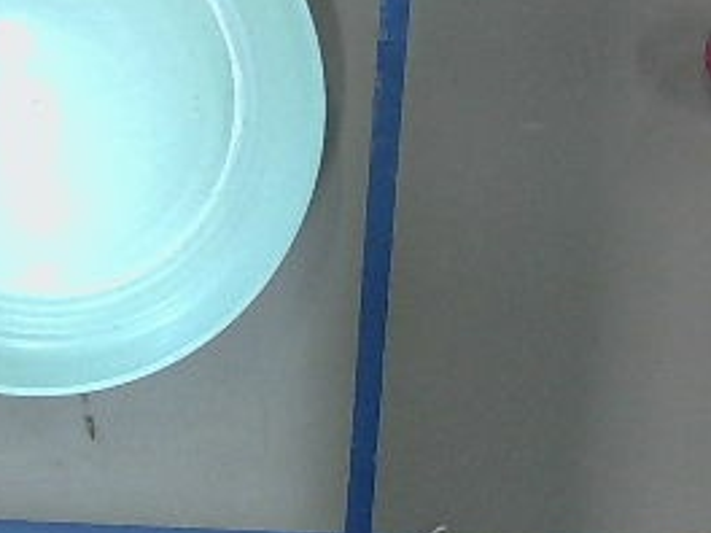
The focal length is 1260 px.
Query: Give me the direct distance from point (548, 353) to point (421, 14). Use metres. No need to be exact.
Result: approx. 0.13 m
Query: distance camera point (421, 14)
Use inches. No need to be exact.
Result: approx. 17 in
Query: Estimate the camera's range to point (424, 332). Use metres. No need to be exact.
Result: approx. 0.46 m
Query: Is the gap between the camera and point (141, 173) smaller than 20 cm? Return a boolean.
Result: false
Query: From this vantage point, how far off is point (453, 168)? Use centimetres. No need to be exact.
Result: approx. 44 cm
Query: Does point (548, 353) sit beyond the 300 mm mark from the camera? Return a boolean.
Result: true
